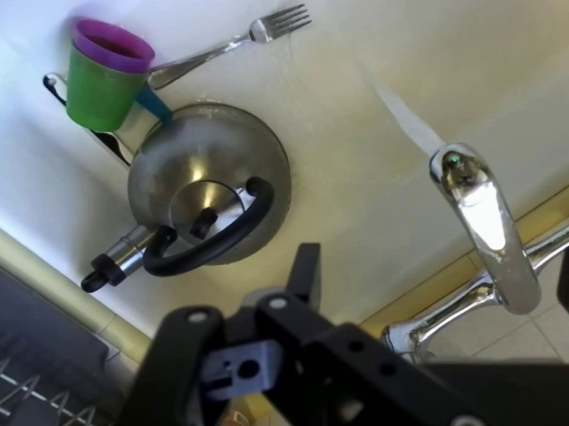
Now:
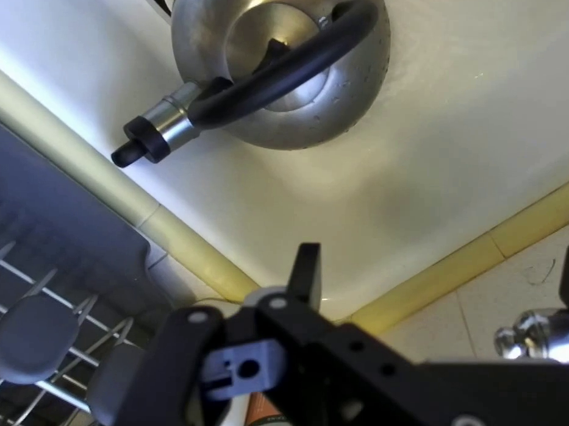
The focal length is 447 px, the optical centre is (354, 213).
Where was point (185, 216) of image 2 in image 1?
[134, 321]
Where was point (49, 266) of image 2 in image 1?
[27, 369]
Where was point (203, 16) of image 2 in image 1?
[153, 181]
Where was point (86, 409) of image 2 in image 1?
out of view
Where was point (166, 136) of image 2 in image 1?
[122, 267]
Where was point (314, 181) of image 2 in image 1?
[237, 277]
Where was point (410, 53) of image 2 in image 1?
[309, 186]
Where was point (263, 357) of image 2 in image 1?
on the gripper
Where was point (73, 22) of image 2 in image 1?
[50, 177]
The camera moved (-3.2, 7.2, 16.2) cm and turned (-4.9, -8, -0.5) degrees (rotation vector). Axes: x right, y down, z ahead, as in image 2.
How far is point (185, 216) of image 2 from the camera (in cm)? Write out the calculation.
In image 1: (134, 321)
Lens distortion: small
Corrected for the turn = (134, 321) rotated by (4.9, 8, 0.5) degrees = (209, 275)
Disparity in y = 275 − 216 = 59 px
Pixels from centre = 275 − 213 = 62 px
Depth = (focal length × move down − pixels from centre × move ahead) ÷ disparity = (447 × 7.2 − 62 × 16.2) ÷ 59 = (3218.4 − 1004.4) ÷ 59 = 2214 ÷ 59 = 37.5 cm
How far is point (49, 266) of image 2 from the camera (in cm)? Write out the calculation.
In image 1: (27, 369)
Lens distortion: small
Corrected for the turn = (27, 369) rotated by (4.9, 8, 0.5) degrees = (120, 314)
Disparity in x = 120 − 49 = 71 px
Pixels from centre = 120 − 354 = -234 px
Depth = (focal length × move right − pixels from centre × move ahead) ÷ disparity = (447 × (-3.2) − (-234) × 16.2) ÷ 71 = (-1430.4 − (-3790.8)) ÷ 71 = 2360.4 ÷ 71 = 33.2 cm
